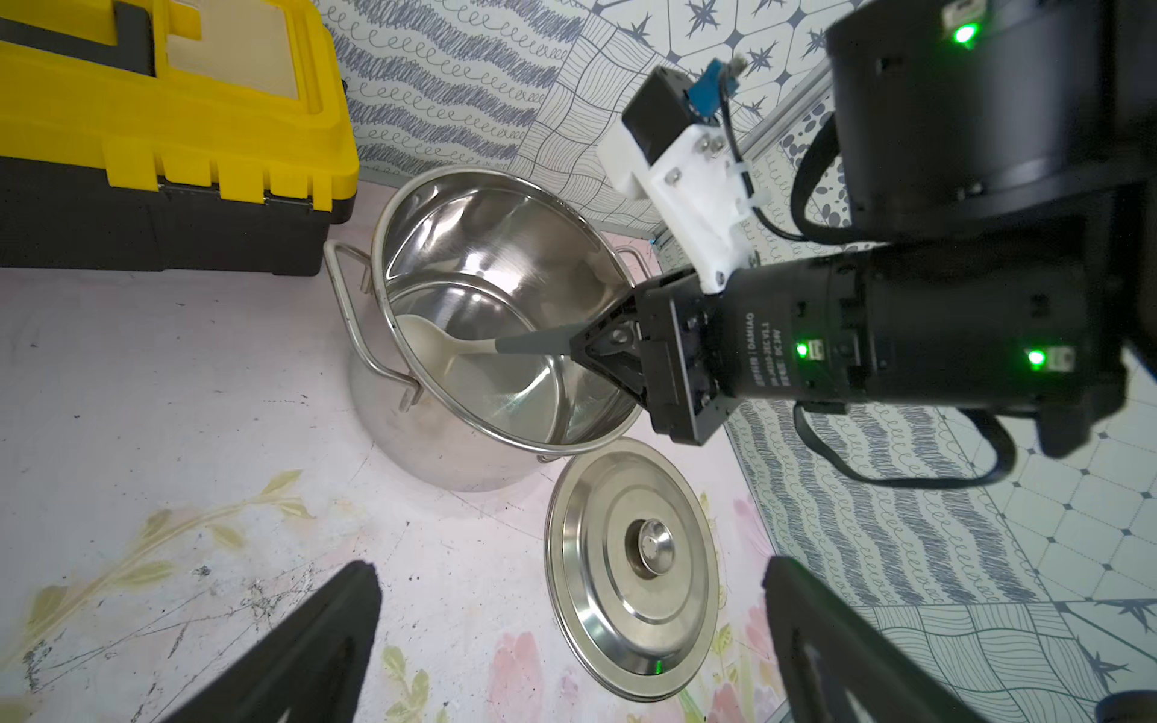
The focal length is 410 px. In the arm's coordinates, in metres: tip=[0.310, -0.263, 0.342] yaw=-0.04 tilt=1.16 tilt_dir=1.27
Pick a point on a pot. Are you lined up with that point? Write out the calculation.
Pot: pixel (488, 259)
Where the gripper would land, going straight down: (359, 638)
Gap right in the picture ~ 0.034 m
Gap up in the picture ~ 0.357 m
Picture right, in the arm's axes = (cos(yaw), sin(yaw)) = (cos(-0.04), sin(-0.04)) = (0.999, -0.040)
Picture up, in the arm's axes = (-sin(yaw), cos(yaw)) = (0.040, 0.999)
Move = gap right * picture right + gap up * picture up = 0.034 * (0.999, -0.040) + 0.357 * (0.040, 0.999) = (0.048, 0.355) m
New position = tip + move = (0.310, -0.263) + (0.048, 0.355) = (0.358, 0.092) m
Distance to move = sqrt(0.048**2 + 0.355**2) = 0.358 m
Lined up (within 0.02 m)? 0.358 >= 0.02, so no
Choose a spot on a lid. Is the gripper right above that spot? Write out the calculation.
Lid: pixel (633, 573)
Where the gripper would land, going straight down: (359, 638)
Gap right in the picture ~ 0.272 m
Gap up in the picture ~ 0.063 m
Picture right, in the arm's axes = (cos(yaw), sin(yaw)) = (cos(-0.04), sin(-0.04)) = (0.999, -0.040)
Picture up, in the arm's axes = (-sin(yaw), cos(yaw)) = (0.040, 0.999)
Move = gap right * picture right + gap up * picture up = 0.272 * (0.999, -0.040) + 0.063 * (0.040, 0.999) = (0.274, 0.052) m
New position = tip + move = (0.310, -0.263) + (0.274, 0.052) = (0.584, -0.211) m
Distance to move = sqrt(0.274**2 + 0.052**2) = 0.279 m
Lined up (within 0.02 m)? 0.279 >= 0.02, so no
